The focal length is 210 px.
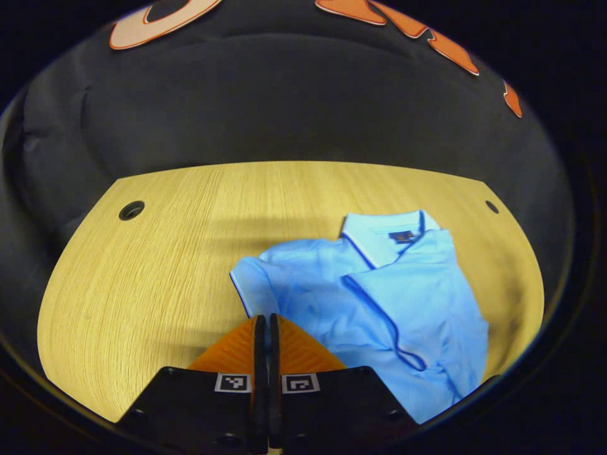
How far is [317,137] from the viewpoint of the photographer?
36.7 centimetres

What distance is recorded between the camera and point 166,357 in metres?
0.13

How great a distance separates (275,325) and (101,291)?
27.0cm

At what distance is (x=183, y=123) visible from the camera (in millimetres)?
299

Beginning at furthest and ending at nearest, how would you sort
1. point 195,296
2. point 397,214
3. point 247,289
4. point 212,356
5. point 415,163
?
point 415,163 > point 397,214 > point 195,296 > point 247,289 > point 212,356

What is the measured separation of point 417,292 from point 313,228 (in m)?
0.17

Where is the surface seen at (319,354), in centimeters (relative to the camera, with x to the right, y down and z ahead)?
(1.2, 7.6, 8.7)

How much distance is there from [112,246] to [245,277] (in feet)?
0.86

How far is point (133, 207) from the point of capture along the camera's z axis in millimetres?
287

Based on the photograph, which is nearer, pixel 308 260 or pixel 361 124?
pixel 308 260

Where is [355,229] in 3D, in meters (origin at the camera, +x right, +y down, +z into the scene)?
(0.073, 0.003, 0.275)

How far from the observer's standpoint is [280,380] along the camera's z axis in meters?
0.06

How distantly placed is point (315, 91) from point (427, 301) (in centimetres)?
39.1

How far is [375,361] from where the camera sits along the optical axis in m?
0.14

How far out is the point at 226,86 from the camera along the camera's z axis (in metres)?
0.25

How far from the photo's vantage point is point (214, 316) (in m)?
0.18

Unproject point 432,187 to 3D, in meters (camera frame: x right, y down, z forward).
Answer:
(0.313, -0.107, 0.405)

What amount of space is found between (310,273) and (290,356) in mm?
133

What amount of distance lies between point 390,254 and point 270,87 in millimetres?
352

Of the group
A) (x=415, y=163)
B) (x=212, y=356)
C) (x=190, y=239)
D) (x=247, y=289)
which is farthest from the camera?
(x=415, y=163)

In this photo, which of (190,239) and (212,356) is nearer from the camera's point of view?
(212,356)

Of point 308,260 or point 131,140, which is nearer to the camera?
point 308,260

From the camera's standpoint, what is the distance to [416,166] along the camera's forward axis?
1.439 ft
